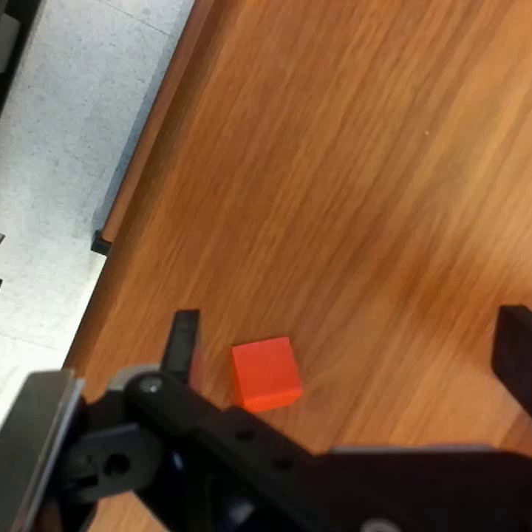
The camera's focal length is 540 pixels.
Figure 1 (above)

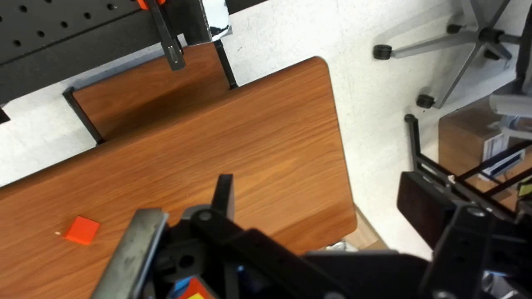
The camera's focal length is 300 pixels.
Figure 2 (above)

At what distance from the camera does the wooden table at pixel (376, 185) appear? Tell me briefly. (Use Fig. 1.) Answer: Roughly 25.0 cm.
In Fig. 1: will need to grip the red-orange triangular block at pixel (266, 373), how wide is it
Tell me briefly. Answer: Just about 3.1 cm.
